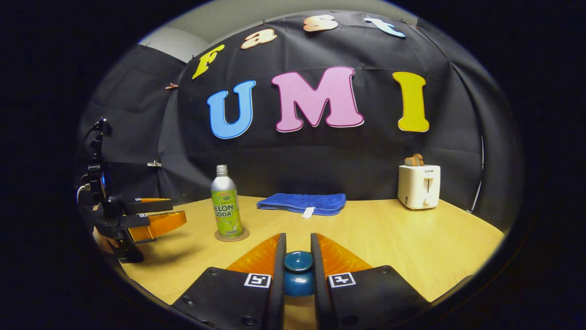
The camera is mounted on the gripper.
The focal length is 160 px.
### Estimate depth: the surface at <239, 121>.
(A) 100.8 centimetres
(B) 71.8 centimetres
(B) 71.8 centimetres

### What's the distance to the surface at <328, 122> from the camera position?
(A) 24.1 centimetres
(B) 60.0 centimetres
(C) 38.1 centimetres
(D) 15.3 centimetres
(B) 60.0 centimetres

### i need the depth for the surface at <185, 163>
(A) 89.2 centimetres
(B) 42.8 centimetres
(A) 89.2 centimetres

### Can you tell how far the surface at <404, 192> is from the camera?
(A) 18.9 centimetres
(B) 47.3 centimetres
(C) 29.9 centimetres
(B) 47.3 centimetres

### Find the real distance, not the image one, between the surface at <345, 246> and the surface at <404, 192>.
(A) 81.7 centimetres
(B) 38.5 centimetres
(B) 38.5 centimetres

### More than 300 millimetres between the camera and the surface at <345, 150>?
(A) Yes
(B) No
(A) Yes

